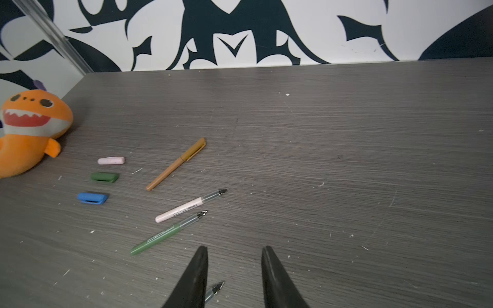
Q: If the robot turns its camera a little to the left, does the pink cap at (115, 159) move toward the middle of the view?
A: Yes
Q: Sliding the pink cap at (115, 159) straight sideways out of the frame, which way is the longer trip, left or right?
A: Right
